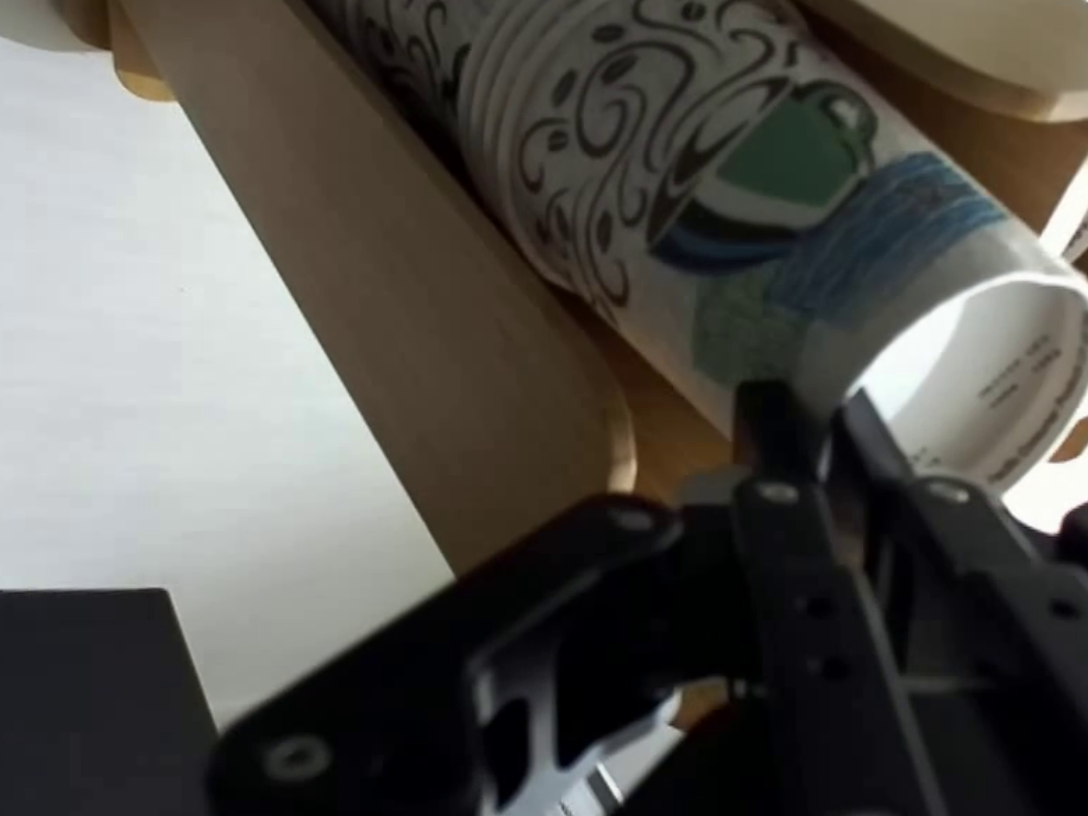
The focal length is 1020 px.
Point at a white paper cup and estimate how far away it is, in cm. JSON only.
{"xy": [764, 227], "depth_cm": 18.1}
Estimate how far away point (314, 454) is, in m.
0.826
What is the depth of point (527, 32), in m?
0.220
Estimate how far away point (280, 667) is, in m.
0.987
